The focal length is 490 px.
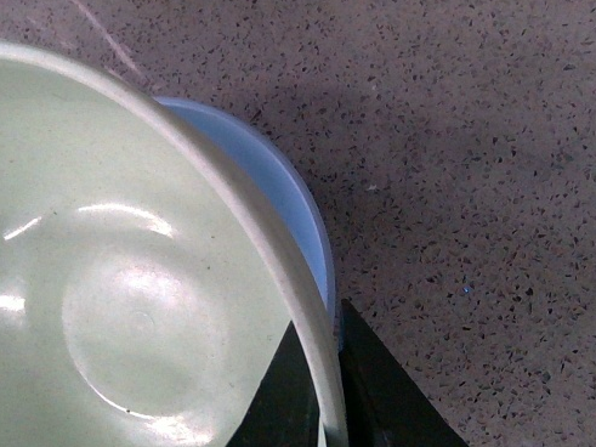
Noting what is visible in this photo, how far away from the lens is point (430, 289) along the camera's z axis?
195mm

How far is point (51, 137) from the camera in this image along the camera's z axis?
0.113 metres

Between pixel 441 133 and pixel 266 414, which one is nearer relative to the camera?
pixel 266 414

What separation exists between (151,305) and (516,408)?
139 millimetres

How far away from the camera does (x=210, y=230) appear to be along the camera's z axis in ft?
0.404

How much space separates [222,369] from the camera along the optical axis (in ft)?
0.437

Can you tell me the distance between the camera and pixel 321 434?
7.4cm

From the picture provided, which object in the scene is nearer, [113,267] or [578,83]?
[113,267]

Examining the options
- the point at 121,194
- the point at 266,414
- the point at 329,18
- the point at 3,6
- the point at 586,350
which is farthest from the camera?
the point at 3,6

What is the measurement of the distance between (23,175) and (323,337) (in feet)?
0.319

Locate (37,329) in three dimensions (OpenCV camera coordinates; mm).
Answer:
(-79, 32, 143)

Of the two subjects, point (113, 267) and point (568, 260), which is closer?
point (113, 267)

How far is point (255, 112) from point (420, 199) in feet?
0.269

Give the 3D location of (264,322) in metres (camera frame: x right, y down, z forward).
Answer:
(-0.009, 0.025, 0.123)

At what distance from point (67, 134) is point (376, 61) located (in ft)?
0.465

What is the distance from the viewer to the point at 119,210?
0.430ft

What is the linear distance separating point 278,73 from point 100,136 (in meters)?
0.122

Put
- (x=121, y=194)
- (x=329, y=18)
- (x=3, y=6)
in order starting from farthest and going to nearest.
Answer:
1. (x=3, y=6)
2. (x=329, y=18)
3. (x=121, y=194)

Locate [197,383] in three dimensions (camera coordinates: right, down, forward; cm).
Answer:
(-2.9, 4.5, 13.7)

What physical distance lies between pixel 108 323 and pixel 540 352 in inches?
6.06

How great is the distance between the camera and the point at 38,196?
0.131 metres

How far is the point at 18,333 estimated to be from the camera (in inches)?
5.59

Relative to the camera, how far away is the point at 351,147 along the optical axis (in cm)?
20.8
